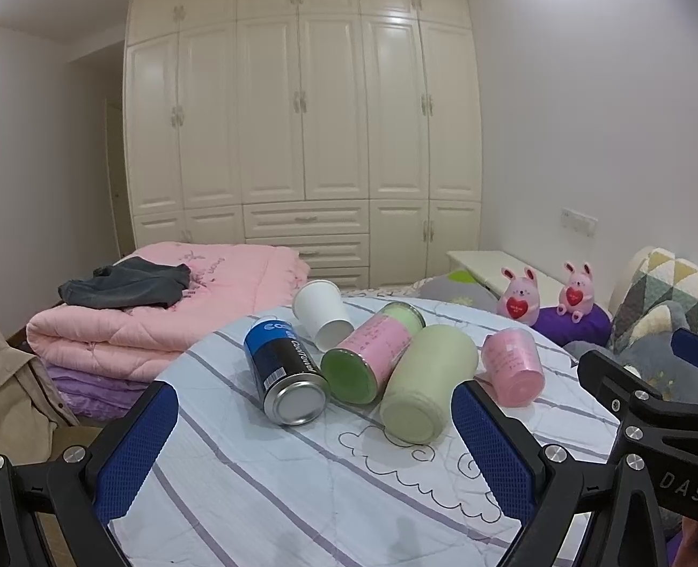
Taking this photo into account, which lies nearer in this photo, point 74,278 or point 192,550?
point 192,550

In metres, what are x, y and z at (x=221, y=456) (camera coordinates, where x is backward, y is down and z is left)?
(-0.244, 0.151, 0.107)

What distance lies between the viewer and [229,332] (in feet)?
1.506

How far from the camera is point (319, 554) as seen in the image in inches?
6.43

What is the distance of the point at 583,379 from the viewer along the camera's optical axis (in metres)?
0.125

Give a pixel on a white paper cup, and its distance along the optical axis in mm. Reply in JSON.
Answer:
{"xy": [323, 313], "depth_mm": 407}

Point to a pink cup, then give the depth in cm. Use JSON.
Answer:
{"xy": [513, 367], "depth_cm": 29.7}

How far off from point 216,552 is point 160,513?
5.7 centimetres

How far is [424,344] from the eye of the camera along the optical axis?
1.016ft

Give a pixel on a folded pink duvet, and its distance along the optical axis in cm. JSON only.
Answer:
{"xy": [159, 321], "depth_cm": 81.6}

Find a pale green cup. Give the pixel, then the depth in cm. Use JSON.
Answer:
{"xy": [427, 383], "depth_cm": 26.4}

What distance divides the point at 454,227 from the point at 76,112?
3.522 m

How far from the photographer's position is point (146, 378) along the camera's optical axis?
2.579 ft

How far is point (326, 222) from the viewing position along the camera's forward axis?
204.9 centimetres

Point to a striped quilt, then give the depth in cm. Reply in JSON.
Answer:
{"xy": [320, 514], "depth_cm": 19.6}

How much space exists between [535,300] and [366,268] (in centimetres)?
149.6

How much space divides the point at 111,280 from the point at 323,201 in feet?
4.456

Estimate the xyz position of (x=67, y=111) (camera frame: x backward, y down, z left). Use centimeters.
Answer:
(-190.9, -163.6, 254.0)

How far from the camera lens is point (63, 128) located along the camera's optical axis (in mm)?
1905

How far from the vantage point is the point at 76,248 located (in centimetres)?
234.0

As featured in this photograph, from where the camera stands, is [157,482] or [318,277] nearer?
[157,482]

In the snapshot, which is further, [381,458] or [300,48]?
[300,48]
